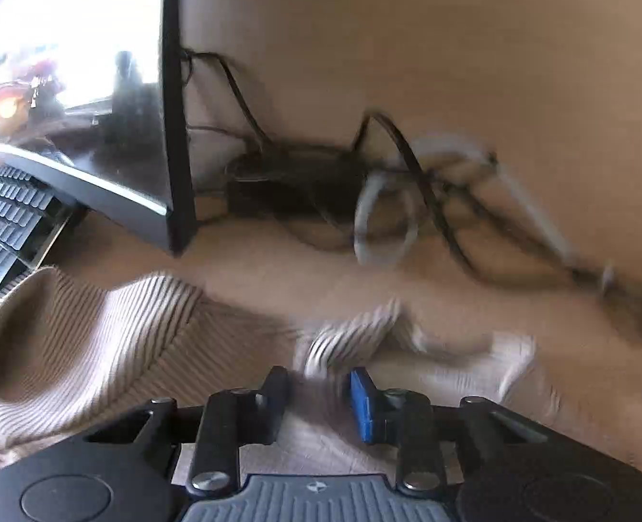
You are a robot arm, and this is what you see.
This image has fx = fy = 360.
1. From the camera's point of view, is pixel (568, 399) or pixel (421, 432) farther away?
Pixel (568, 399) is deeper.
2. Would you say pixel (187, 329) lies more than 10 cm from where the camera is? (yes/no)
yes
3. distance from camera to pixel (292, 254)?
Its depth is about 24.1 cm.
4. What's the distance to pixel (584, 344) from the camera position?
About 17.6 cm.
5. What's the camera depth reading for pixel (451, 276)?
Its depth is about 22.4 cm.
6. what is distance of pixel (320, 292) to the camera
21.4 cm or so.
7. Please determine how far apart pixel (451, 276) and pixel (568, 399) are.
I'd say 11.0 cm.
